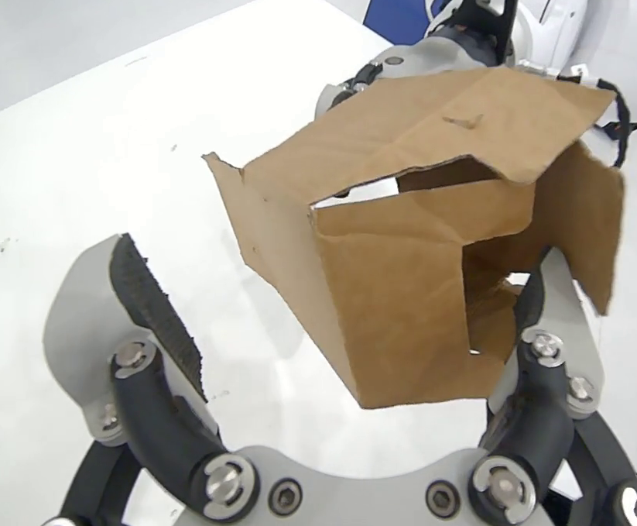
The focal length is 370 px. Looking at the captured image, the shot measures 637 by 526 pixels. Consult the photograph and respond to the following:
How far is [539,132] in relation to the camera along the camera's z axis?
3.59 inches

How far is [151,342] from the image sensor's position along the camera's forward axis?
85 millimetres

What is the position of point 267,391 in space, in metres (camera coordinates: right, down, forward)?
(-0.041, 0.105, 0.316)

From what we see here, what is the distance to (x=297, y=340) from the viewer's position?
1.122 feet

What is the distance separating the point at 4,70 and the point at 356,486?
172.1 cm

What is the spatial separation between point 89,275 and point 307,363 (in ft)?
0.866

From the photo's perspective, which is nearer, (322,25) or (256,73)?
(256,73)

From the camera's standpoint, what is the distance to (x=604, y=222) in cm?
9.3

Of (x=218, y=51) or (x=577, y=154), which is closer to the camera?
(x=577, y=154)

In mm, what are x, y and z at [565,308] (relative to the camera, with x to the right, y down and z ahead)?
(65, 12, 91)

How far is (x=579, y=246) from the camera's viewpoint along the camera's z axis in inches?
3.98

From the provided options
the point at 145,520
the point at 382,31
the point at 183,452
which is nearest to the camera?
the point at 183,452

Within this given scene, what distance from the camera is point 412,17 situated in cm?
63.3

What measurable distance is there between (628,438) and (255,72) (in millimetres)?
1610

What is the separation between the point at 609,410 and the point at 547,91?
157.5 cm

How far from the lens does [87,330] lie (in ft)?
0.267

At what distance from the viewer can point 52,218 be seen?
345 mm

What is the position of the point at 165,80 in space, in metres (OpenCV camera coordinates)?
(-0.187, -0.221, 0.454)

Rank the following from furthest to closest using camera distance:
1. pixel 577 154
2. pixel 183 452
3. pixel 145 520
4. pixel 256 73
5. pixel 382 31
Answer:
pixel 382 31 → pixel 256 73 → pixel 145 520 → pixel 577 154 → pixel 183 452

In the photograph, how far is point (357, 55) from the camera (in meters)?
0.577

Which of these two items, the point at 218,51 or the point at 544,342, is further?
the point at 218,51

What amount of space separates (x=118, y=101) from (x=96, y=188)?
0.124 meters

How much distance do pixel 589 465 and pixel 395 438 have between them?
0.270 m
